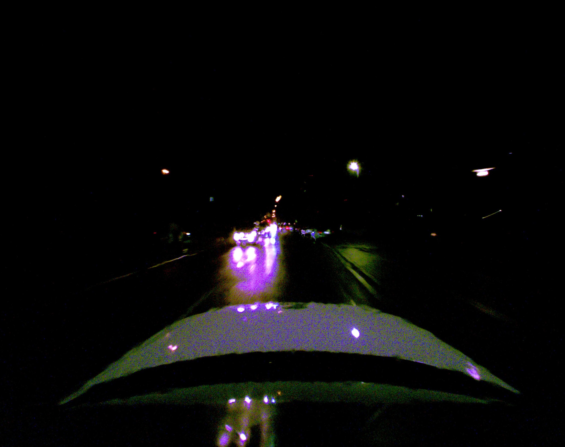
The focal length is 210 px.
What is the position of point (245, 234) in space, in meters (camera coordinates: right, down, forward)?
(-3.40, 0.98, 17.51)

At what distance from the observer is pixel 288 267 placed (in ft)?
24.7

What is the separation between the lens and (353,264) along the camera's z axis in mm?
7744

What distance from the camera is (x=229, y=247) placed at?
15.4 meters

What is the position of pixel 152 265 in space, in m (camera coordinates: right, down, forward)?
(-5.49, 1.76, 8.63)

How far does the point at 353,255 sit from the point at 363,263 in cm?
240

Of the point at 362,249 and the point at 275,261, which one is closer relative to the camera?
the point at 275,261

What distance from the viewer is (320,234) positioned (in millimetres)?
21342

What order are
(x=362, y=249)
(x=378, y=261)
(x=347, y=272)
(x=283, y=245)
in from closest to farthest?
(x=347, y=272) < (x=378, y=261) < (x=362, y=249) < (x=283, y=245)

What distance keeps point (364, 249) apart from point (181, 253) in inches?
415

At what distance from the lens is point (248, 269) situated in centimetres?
745

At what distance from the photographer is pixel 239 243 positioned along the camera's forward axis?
56.6 feet

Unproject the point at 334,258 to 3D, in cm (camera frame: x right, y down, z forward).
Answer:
(215, 161, 947)

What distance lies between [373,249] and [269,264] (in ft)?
24.7

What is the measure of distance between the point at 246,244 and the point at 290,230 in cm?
4838

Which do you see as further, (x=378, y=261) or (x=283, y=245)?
(x=283, y=245)

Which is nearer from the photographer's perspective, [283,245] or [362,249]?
[362,249]

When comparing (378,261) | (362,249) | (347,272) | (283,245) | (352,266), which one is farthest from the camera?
(283,245)

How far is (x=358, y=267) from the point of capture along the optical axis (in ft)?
23.4

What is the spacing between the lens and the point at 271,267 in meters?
7.80

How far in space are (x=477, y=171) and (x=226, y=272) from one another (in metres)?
16.7

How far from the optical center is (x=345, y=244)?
17.3 metres

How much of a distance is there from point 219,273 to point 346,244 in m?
13.1
